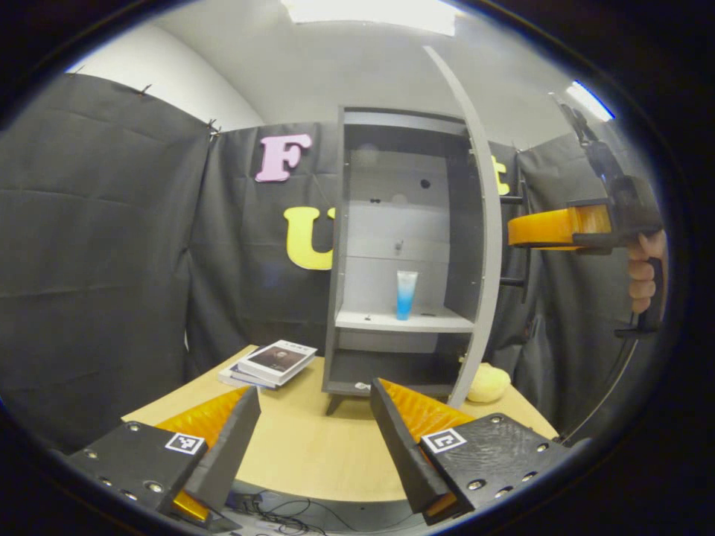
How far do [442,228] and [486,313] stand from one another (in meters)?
0.462

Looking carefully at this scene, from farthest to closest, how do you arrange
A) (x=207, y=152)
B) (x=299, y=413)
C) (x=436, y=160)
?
(x=207, y=152) → (x=436, y=160) → (x=299, y=413)

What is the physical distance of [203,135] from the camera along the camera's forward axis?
3.565ft

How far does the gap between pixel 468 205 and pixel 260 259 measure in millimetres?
1016

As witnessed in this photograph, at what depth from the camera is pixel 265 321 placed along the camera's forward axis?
1178 millimetres

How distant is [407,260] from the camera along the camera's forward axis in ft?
2.896

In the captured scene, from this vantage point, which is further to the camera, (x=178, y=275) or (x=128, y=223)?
(x=178, y=275)

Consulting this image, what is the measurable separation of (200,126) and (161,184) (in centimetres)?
59.3

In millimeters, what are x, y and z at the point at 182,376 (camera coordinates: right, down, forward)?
(-942, 702, 930)

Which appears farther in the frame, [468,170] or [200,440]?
[468,170]

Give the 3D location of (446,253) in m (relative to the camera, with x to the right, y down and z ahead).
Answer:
(0.347, -0.063, 0.879)

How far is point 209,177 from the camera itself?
1.134 meters

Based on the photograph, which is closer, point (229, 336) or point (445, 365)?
point (445, 365)

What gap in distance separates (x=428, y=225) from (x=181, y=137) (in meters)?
1.461

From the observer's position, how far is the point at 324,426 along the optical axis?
23.03 inches

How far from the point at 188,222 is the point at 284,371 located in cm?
104.9

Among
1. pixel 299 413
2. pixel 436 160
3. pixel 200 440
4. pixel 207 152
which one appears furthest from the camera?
pixel 207 152

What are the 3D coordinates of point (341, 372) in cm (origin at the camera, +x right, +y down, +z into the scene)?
(-3.9, 38.5, 70.8)

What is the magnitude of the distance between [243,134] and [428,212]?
4.128ft

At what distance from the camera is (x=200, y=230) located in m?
1.108

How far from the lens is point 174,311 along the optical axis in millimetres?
956

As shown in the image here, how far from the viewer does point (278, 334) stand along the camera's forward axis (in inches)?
46.64

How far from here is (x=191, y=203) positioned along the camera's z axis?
1078 mm
